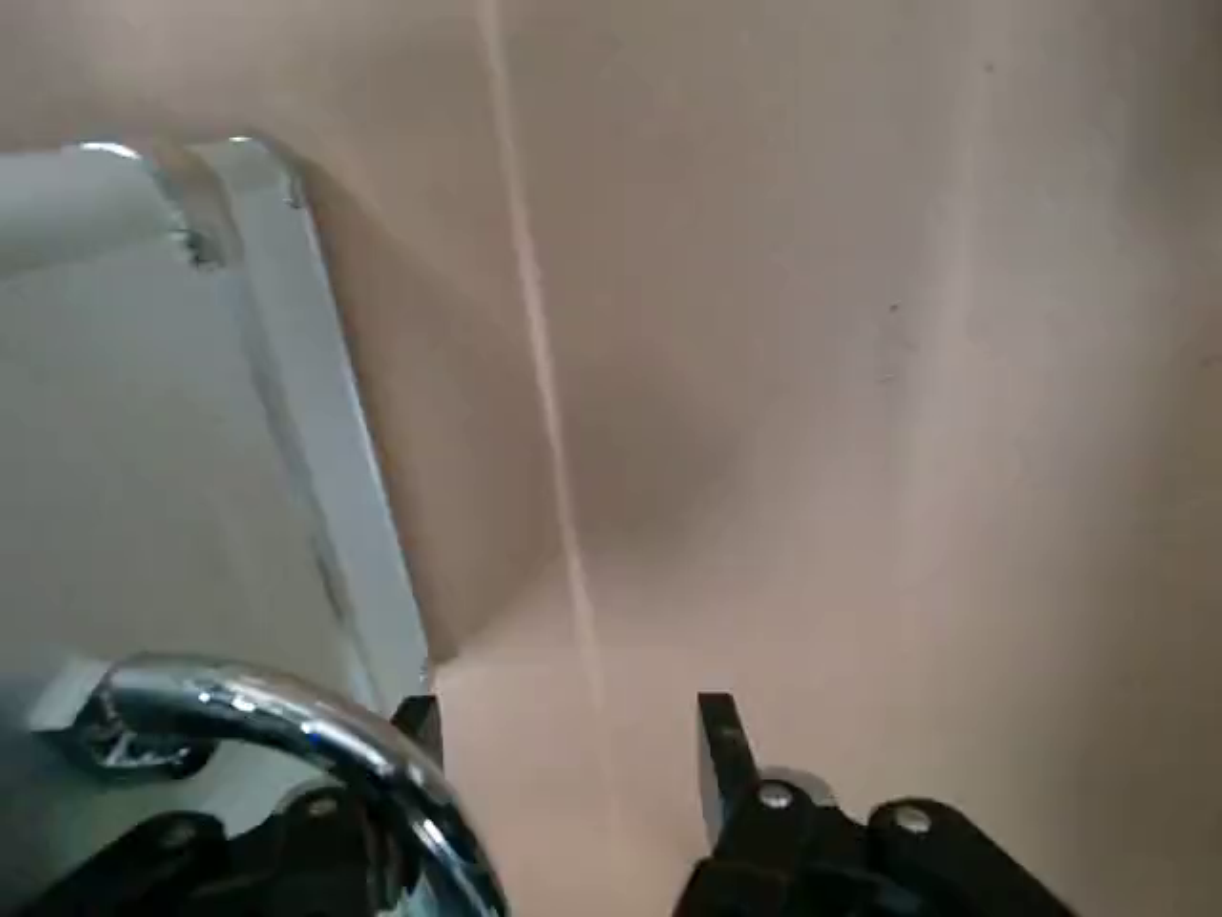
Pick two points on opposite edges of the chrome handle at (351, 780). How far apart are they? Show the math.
True size ≈ 6.3 cm
Endpoints: (136, 657), (487, 858)
Size in the image = √((487 - 136)² + (858 - 657)²) = 404 px
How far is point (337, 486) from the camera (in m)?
0.265
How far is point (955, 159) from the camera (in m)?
0.254
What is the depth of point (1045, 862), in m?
0.404
